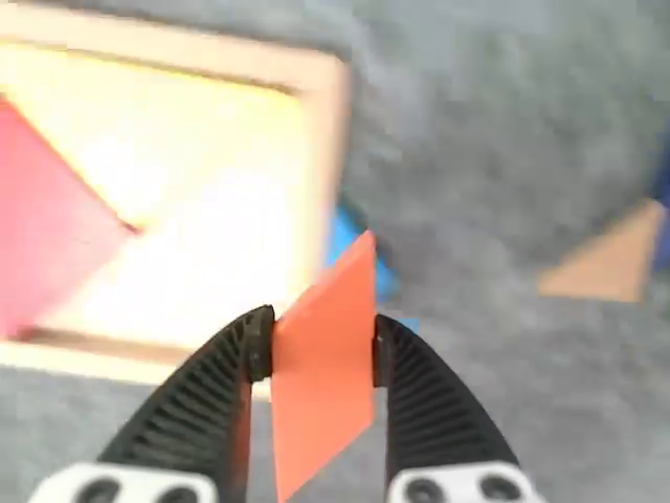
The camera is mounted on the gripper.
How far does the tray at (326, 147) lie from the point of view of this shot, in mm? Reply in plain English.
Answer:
Depth: 152 mm.
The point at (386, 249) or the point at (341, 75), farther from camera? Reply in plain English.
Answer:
That would be the point at (386, 249).
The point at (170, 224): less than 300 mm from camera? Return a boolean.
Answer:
true
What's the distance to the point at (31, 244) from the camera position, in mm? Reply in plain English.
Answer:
Its depth is about 168 mm.
